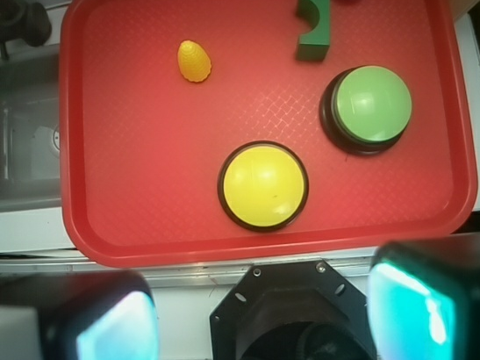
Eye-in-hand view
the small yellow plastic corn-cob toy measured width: 30 millimeters
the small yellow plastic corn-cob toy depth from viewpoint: 266 millimeters
